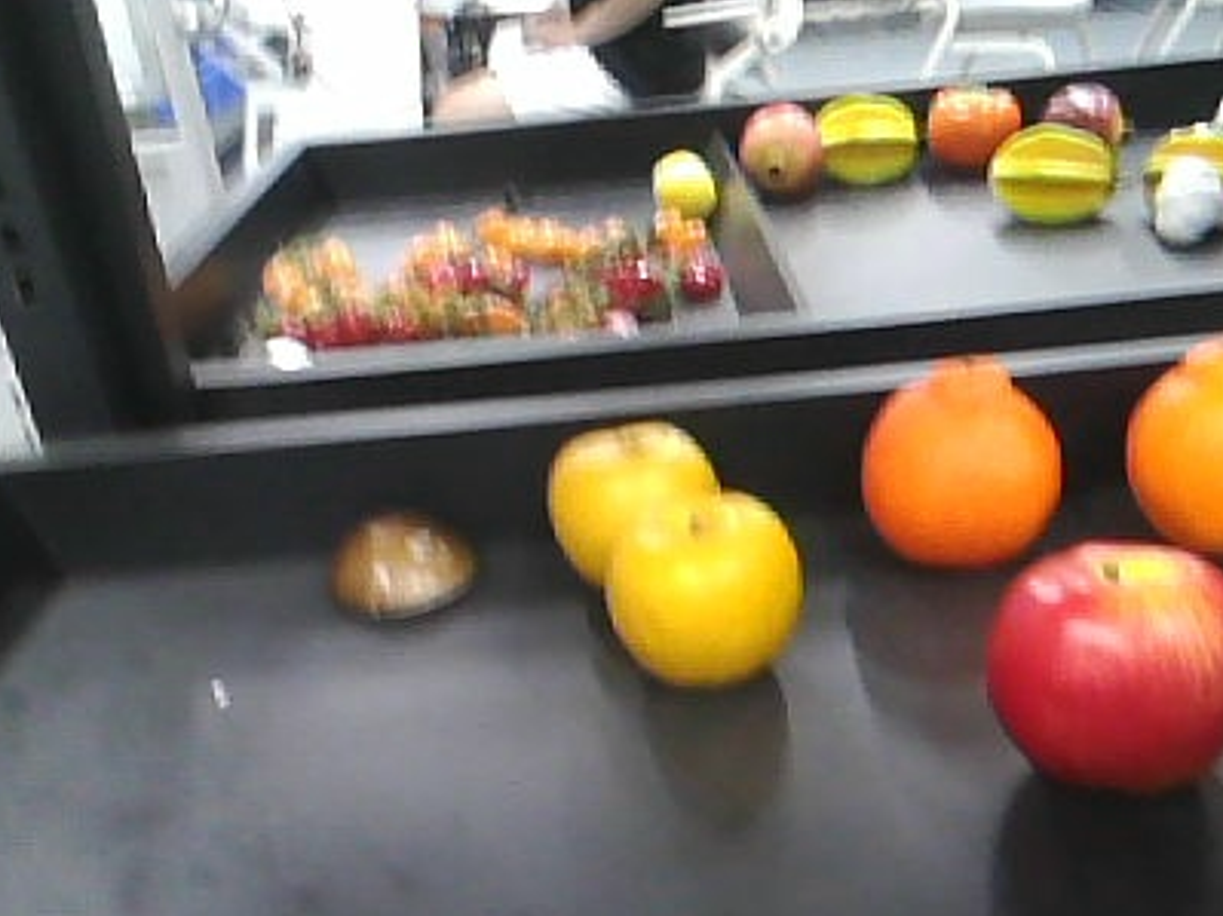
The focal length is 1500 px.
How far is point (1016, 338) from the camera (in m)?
0.89
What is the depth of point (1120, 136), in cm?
142.3
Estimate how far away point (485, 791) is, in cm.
59.2
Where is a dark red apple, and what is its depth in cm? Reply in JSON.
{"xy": [780, 148], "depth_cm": 142.0}
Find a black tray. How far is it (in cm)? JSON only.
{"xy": [914, 271], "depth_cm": 121.4}
